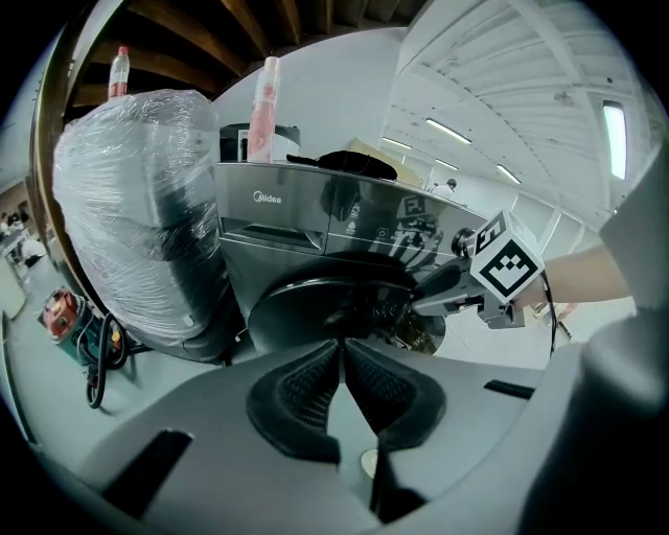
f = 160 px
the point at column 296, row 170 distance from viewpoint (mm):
203
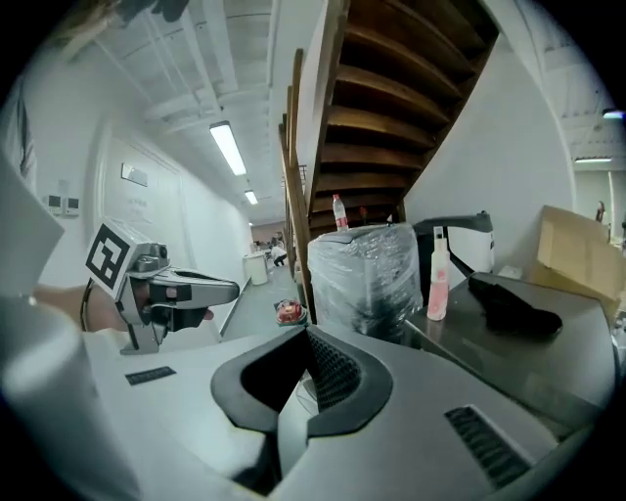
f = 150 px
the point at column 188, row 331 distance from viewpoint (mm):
1038
